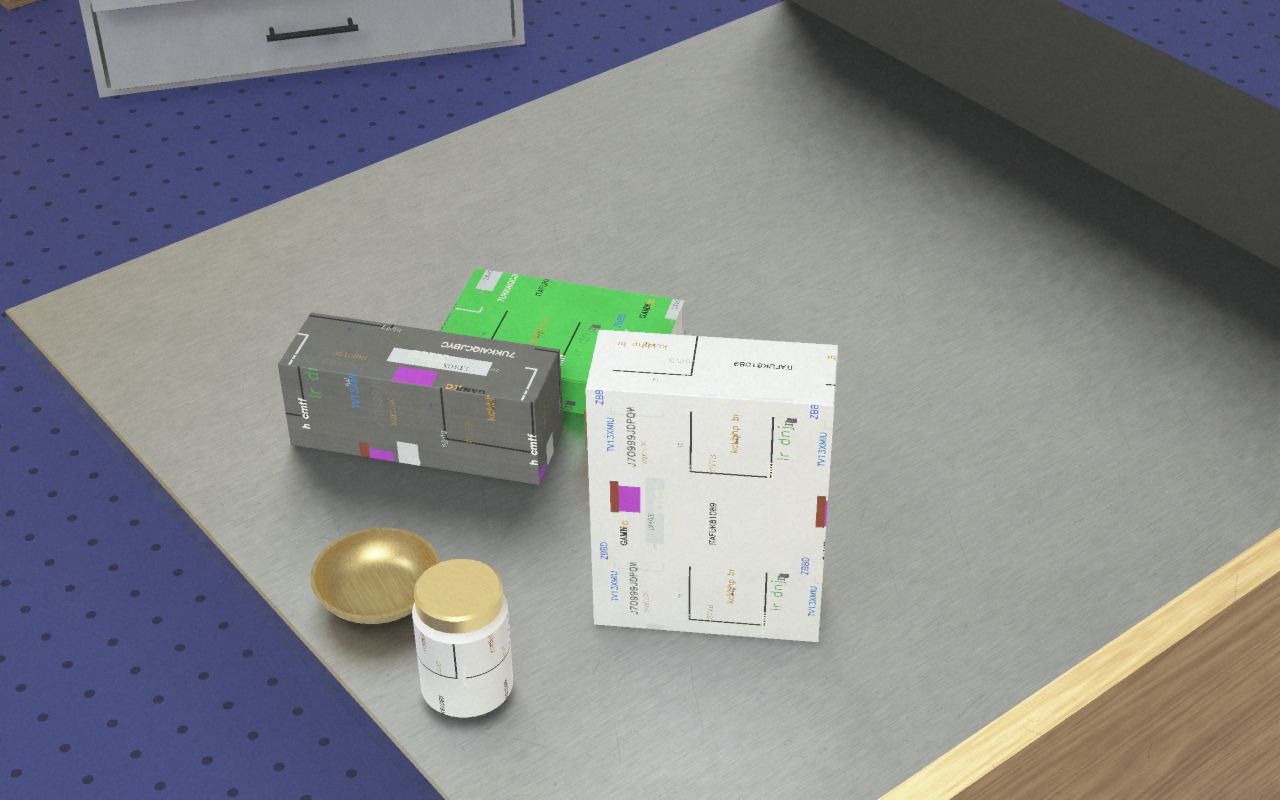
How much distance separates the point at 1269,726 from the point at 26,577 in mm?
1649

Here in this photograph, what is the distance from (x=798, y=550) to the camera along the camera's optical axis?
4.254 ft

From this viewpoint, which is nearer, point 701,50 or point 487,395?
point 487,395

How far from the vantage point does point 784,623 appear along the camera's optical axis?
134.1 cm

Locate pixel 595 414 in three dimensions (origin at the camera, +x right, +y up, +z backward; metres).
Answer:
(-0.028, -0.009, -1.243)

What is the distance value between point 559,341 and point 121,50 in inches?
72.39

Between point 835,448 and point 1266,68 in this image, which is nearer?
point 835,448

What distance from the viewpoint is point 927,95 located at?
1924mm

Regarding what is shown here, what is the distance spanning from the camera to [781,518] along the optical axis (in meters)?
1.28

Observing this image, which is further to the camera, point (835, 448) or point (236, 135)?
point (236, 135)

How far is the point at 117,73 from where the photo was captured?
10.415ft

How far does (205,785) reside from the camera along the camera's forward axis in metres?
2.08

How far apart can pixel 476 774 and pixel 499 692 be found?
5.9 centimetres

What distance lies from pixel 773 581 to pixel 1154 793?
13.83 inches

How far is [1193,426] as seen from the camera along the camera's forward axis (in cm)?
152.6

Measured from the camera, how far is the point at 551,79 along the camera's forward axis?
323.7cm

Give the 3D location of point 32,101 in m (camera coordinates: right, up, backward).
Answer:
(-0.997, 0.490, -3.198)
